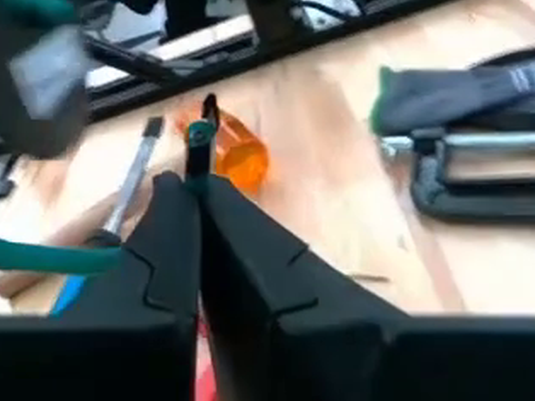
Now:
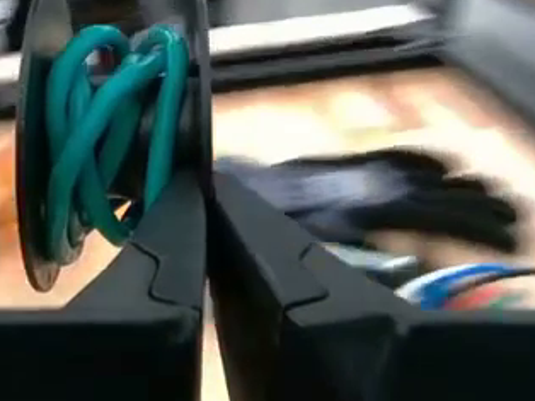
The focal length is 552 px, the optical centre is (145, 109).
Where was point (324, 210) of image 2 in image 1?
[528, 98]
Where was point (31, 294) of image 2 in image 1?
hidden
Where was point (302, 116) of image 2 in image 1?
[491, 21]
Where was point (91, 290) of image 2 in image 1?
on the gripper
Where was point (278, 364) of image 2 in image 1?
on the gripper
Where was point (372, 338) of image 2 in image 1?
on the gripper
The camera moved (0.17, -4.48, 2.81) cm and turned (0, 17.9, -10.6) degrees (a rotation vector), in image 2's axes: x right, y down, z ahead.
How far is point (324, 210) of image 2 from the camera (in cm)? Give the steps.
In image 1: (528, 98)
Lens distortion: small
Corrected for the turn = (528, 98) rotated by (0, -17.9, 10.6) degrees = (309, 146)
Shift in y = 146 - 210 = -64 px
Pixels from centre = 146 - 109 = 37 px
Depth = (focal length * move down - pixels from centre * move ahead) / shift = (552 * (-4.48) - 37 * 2.81) / (-64) = (-2472.96 - 103.97) / (-64) = -2576.93 / (-64) = 40.3 cm
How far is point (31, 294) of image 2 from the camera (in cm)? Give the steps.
In image 1: hidden, so can't triangulate
Estimated depth ~ 40.1 cm
